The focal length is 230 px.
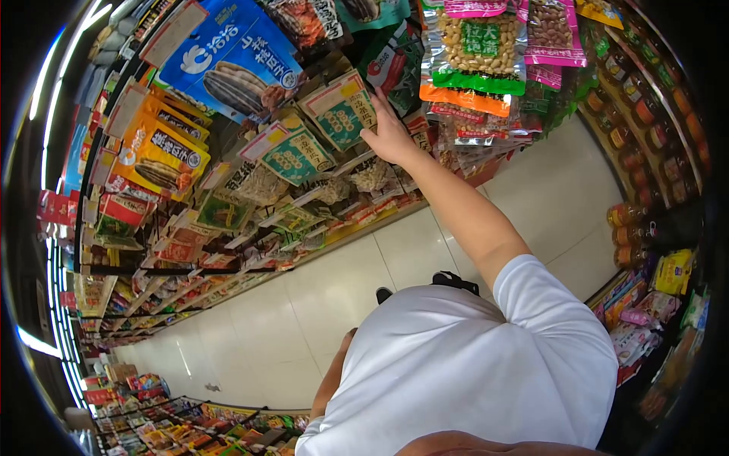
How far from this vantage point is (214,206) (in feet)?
1.818

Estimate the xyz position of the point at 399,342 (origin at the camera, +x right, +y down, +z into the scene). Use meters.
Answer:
(0.055, 0.169, 0.319)

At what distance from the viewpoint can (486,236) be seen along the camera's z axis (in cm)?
32.5

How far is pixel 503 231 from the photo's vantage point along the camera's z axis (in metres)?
0.317

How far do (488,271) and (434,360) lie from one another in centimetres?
16.3

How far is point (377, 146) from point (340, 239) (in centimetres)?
116.5

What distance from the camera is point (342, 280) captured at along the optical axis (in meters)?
1.578

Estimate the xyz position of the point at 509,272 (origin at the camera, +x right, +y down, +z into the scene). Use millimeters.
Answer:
(201, 59, 272)

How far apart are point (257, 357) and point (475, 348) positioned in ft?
7.745

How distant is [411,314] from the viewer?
36.1 centimetres

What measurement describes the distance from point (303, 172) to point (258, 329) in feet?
5.919

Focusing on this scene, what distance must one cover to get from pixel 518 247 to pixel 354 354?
321 millimetres

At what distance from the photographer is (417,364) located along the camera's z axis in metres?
0.260

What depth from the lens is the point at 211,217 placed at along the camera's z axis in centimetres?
56.7

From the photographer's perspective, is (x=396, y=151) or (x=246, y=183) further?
(x=246, y=183)

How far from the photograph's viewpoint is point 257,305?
1780 mm

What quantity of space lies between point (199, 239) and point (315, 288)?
1065 mm

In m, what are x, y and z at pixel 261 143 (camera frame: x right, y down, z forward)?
(-0.178, -0.151, 0.363)

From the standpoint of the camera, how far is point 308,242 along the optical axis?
3.868ft
